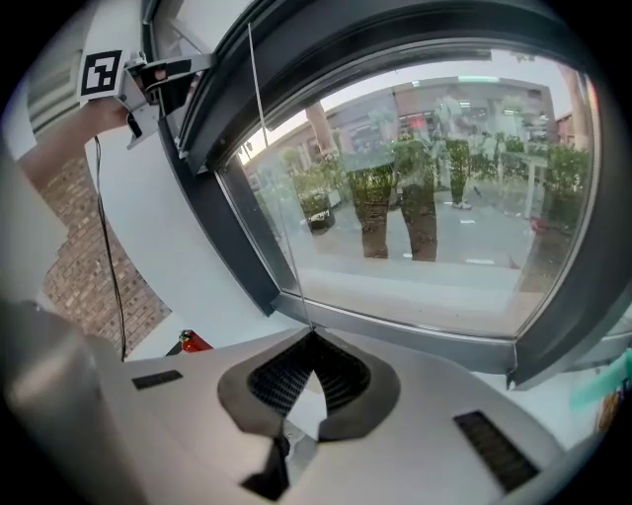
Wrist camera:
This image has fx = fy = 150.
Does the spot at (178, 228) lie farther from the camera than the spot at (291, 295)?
Nope
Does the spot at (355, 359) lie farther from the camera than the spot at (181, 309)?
Nope
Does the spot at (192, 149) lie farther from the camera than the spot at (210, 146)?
Yep
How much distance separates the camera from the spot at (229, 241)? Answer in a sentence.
The spot at (229, 241) sits 19 inches from the camera.
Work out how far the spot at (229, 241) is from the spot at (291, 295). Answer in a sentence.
The distance from the spot at (229, 241) to the spot at (291, 295) is 13 inches.
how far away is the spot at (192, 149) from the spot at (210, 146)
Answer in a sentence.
The straight-line distance between the spot at (210, 146) and the spot at (192, 149) is 5 inches.
